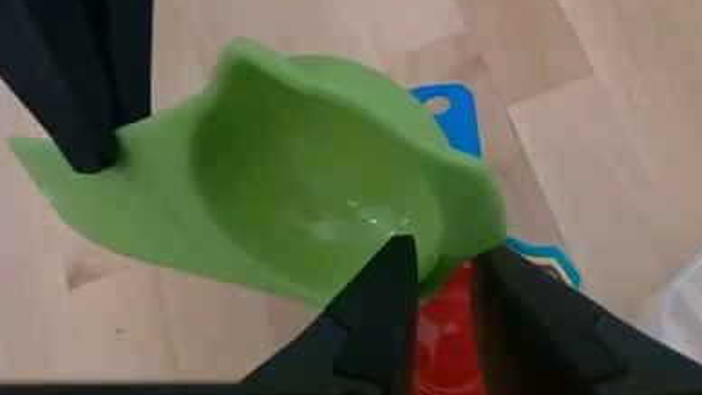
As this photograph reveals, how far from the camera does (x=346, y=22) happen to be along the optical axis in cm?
31.1

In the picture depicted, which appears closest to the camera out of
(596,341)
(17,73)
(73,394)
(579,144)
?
(73,394)

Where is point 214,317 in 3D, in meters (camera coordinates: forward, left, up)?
(0.282, 0.063, -0.056)

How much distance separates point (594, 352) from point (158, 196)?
89mm

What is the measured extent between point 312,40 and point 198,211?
0.210 m

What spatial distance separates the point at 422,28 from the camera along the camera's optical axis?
0.991 ft

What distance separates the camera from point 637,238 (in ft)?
0.830

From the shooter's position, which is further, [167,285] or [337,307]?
[167,285]

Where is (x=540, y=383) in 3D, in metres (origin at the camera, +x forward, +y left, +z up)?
(0.071, -0.023, -0.022)

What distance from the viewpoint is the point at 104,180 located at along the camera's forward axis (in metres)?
0.124

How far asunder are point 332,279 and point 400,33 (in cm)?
20.6

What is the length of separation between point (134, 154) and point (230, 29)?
0.225m

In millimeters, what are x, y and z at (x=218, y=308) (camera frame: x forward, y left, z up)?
(283, 62, -52)

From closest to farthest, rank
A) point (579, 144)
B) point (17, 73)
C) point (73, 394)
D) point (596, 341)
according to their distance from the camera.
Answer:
point (73, 394)
point (596, 341)
point (17, 73)
point (579, 144)

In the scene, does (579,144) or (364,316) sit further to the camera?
(579,144)

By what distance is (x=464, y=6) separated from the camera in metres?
0.301

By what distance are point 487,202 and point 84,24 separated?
7.7 cm

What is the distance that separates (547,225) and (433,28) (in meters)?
0.117

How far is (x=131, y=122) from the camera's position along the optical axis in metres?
0.115

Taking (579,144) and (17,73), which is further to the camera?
(579,144)

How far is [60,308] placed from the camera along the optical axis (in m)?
0.299

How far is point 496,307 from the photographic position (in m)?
0.087

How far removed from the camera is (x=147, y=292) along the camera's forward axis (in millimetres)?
293
